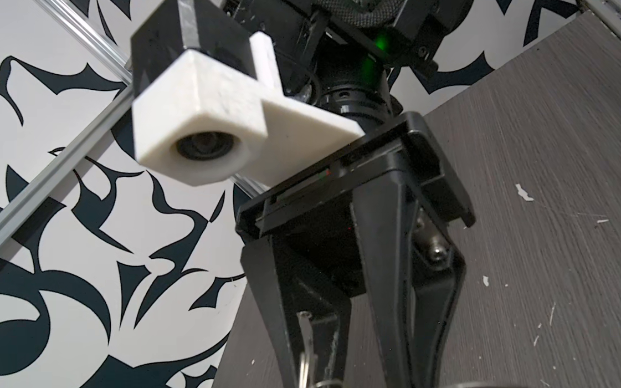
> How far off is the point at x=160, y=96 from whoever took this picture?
104 mm.
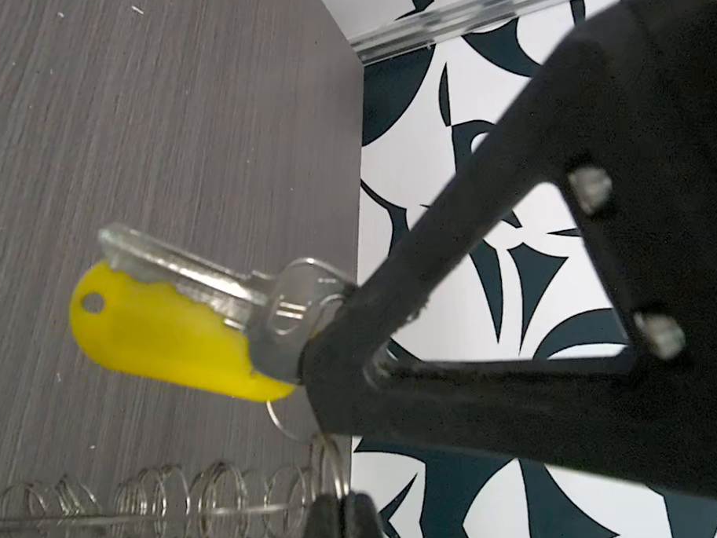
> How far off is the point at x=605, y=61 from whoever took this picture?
71 mm.
